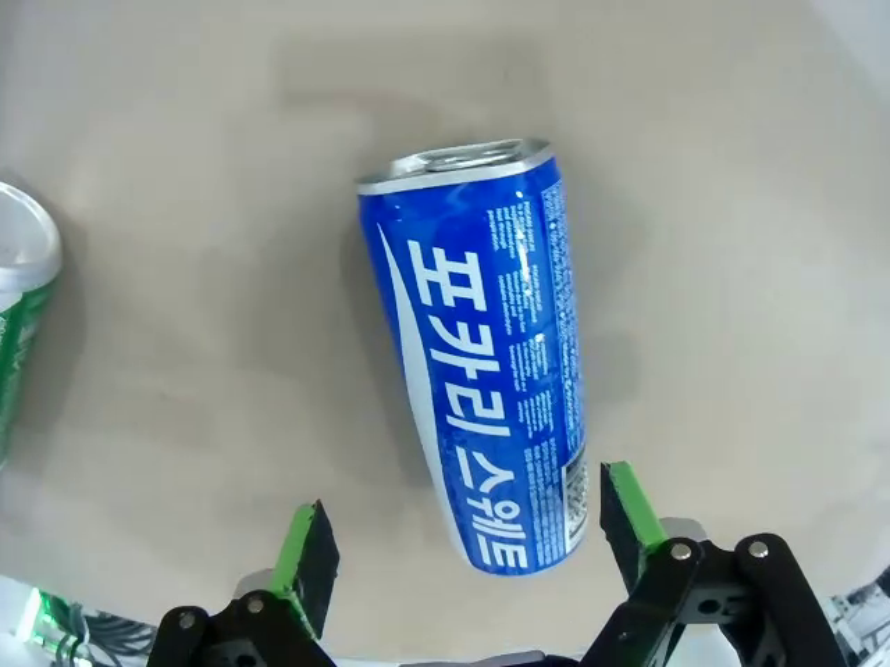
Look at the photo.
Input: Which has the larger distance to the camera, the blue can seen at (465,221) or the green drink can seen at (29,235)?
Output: The green drink can is deeper.
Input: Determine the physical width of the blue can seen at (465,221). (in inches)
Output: That'd be about 1.8 in.
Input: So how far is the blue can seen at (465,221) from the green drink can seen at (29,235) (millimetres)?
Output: ~149 mm
